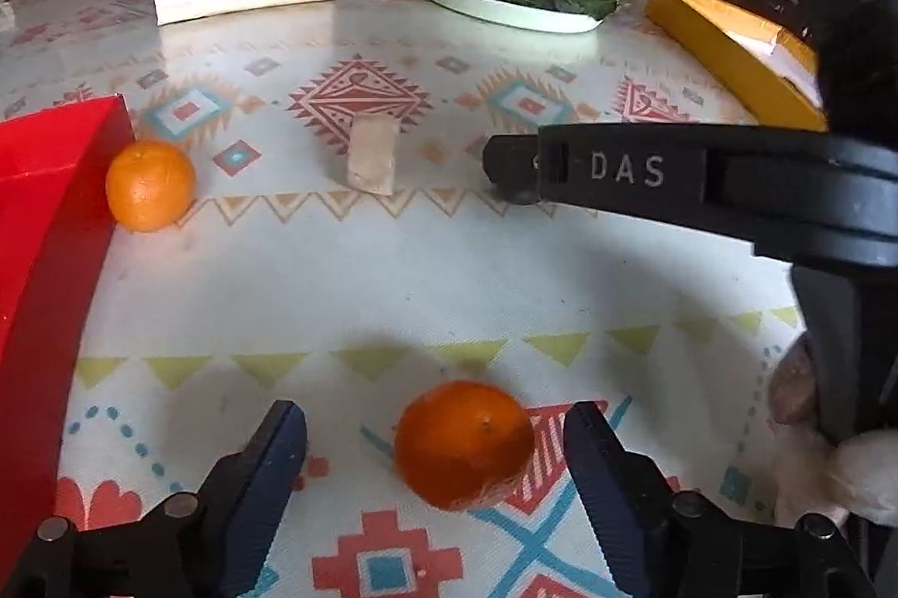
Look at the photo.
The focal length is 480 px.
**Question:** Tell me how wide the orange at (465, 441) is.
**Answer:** roughly 3.2 centimeters

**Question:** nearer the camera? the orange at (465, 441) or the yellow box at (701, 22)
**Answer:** the orange

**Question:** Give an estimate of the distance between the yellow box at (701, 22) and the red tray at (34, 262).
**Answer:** roughly 49.4 centimeters

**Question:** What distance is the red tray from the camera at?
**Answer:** roughly 10.2 centimeters

